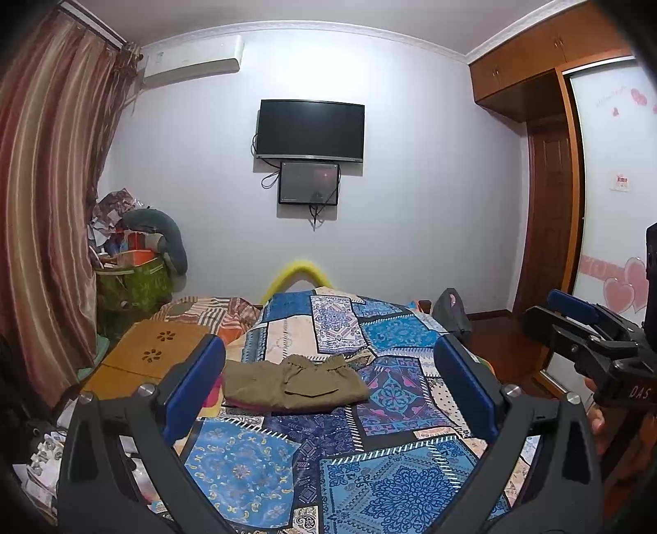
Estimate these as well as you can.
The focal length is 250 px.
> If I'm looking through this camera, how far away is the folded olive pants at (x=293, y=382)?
0.42 metres
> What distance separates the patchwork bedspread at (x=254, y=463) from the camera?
0.23 metres
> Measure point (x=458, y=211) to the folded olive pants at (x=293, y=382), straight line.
1.96 metres
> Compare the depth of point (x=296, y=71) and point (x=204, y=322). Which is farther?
point (x=296, y=71)
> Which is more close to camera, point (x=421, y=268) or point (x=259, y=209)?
point (x=259, y=209)
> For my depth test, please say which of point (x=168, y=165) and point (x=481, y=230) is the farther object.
point (x=481, y=230)
